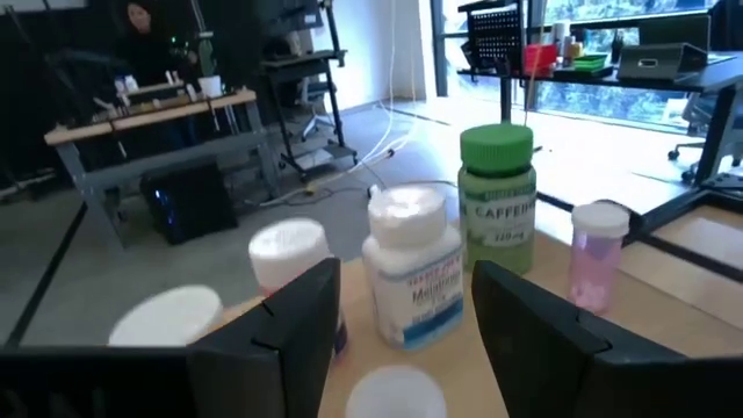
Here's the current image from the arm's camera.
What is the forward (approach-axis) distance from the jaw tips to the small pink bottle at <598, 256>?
8.5 cm along the approach axis.
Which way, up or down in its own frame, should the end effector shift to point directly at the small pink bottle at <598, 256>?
It's down in the gripper's frame.
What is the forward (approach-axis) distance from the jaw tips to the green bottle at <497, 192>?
12.4 cm along the approach axis.
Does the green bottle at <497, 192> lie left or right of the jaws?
I'd say right.
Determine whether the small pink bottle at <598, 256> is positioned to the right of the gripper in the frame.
yep
